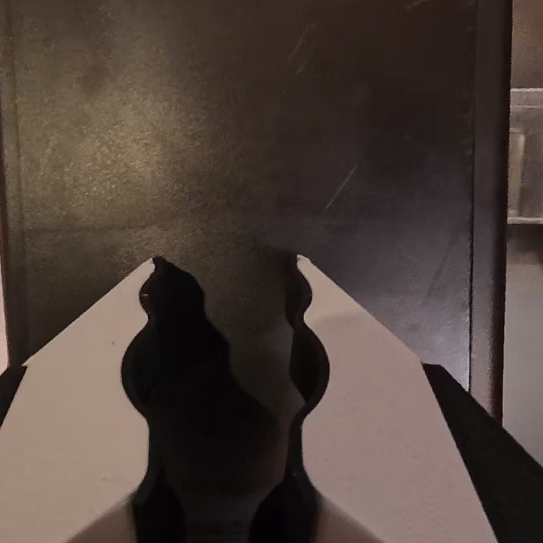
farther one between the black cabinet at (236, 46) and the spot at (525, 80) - the spot at (525, 80)
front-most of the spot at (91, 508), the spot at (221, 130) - the spot at (91, 508)
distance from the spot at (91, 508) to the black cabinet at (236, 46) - 0.136 meters
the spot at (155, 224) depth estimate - 0.152 meters
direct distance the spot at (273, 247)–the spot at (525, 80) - 0.322 meters
